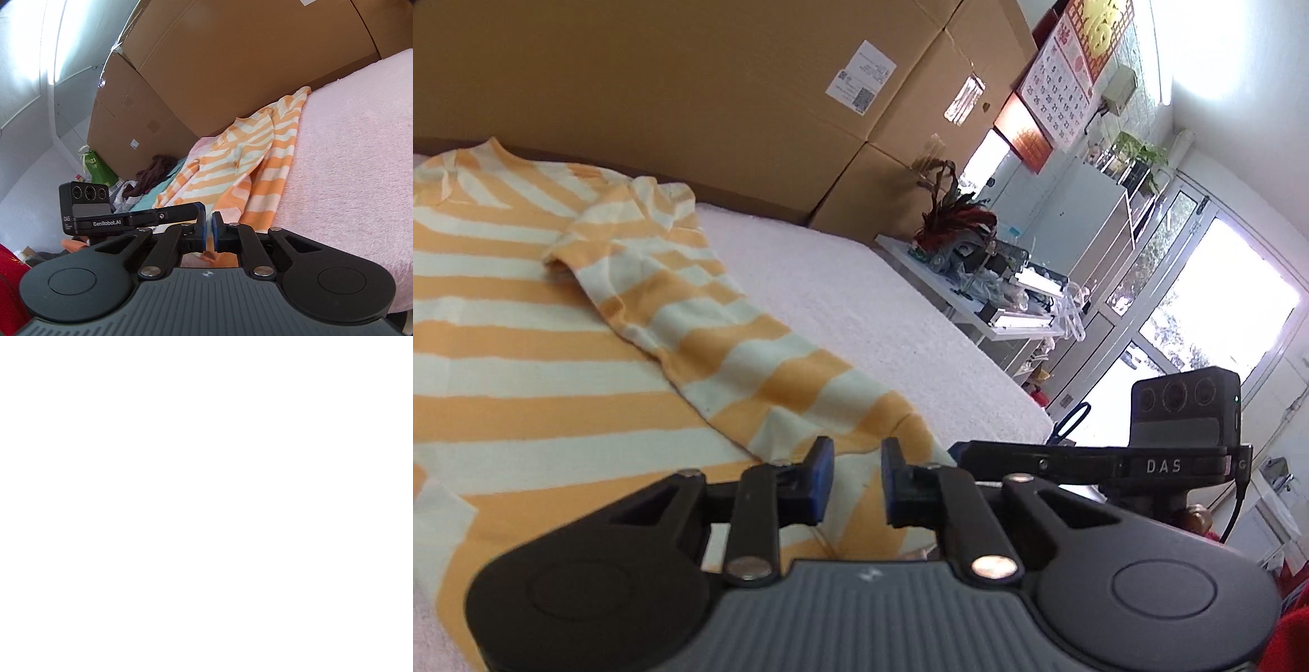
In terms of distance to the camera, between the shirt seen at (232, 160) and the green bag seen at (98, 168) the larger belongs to the green bag.
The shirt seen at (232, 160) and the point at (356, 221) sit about 289 mm from each other.
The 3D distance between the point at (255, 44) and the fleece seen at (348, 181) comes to 393 mm.
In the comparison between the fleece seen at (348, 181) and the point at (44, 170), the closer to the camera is the fleece seen at (348, 181).
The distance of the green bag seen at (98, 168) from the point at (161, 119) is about 862 mm.
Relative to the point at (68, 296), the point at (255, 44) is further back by 356 mm.
